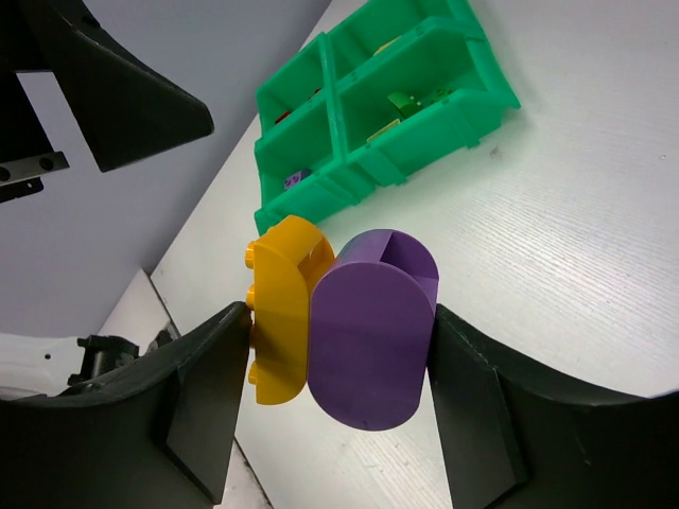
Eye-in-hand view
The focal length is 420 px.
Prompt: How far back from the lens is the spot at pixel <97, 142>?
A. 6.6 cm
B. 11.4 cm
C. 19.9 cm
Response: C.

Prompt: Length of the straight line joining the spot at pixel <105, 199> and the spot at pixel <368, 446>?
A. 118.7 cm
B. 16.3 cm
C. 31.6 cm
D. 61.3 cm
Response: D.

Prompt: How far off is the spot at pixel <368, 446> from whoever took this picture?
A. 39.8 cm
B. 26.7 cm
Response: A.

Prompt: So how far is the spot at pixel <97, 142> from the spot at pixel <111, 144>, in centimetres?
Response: 0.9 cm

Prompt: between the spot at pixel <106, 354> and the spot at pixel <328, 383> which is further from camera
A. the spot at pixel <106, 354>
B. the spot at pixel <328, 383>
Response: A.

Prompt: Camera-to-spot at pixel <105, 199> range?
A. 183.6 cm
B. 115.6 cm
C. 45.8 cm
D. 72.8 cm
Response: D.

